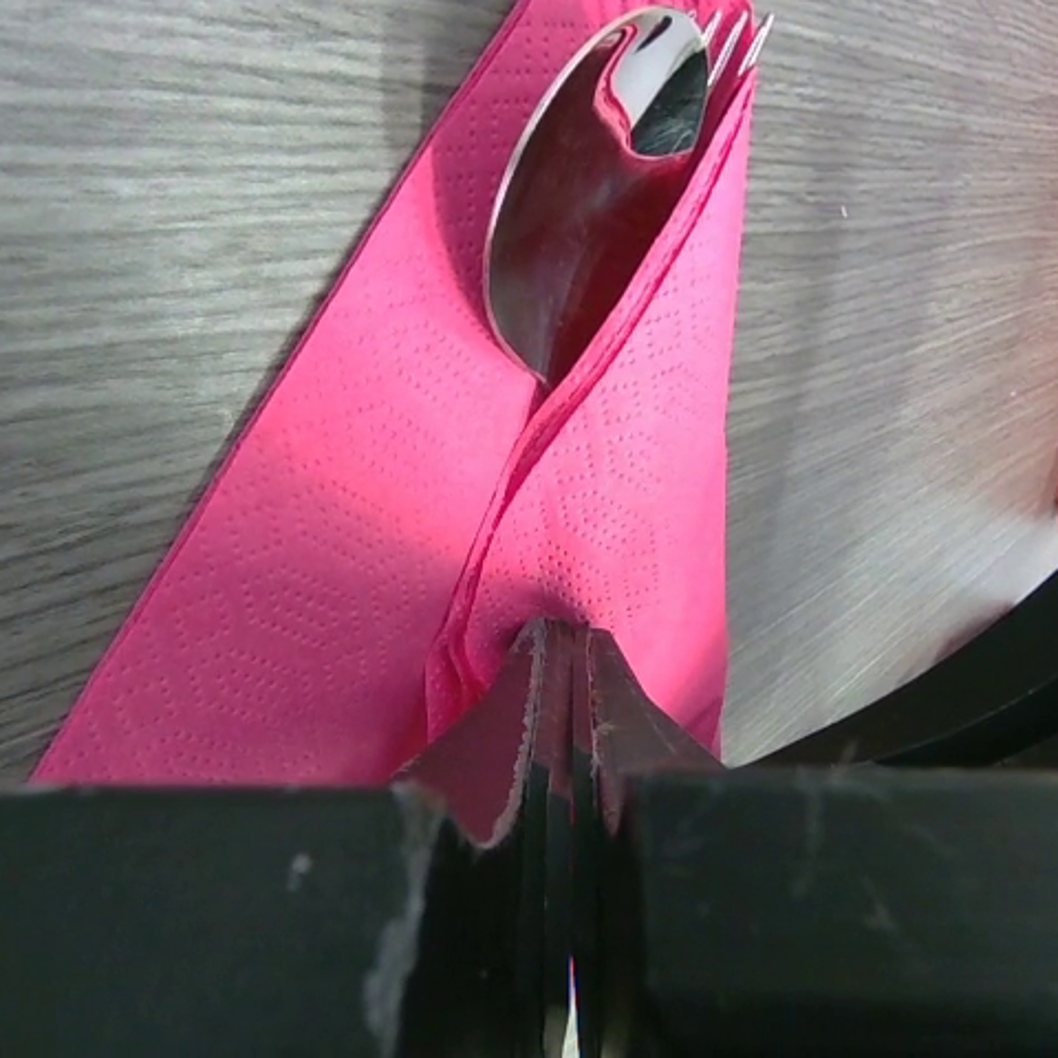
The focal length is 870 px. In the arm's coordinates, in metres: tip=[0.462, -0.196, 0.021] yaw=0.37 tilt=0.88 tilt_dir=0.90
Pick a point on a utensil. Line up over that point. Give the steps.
Utensil: at (600, 164)
Going straight down, the gripper lands at: (536, 623)
Gap right in the image ≈ 0.004 m
Gap up in the image ≈ 0.076 m
Image right, in the arm's axes = (cos(yaw), sin(yaw)) = (cos(0.37), sin(0.37)) = (0.932, 0.362)
Image up, in the arm's axes = (-sin(yaw), cos(yaw)) = (-0.362, 0.932)
Move = gap right · image right + gap up · image up = 0.004 · (0.932, 0.362) + 0.076 · (-0.362, 0.932) = (-0.024, 0.072) m
New position = tip + move = (0.462, -0.196) + (-0.024, 0.072) = (0.438, -0.124) m
Length of the move = √((-0.024)² + 0.072²) = 0.076 m
Lined up to begin with (within 0.02 m)? 0.076 ≥ 0.02, so no
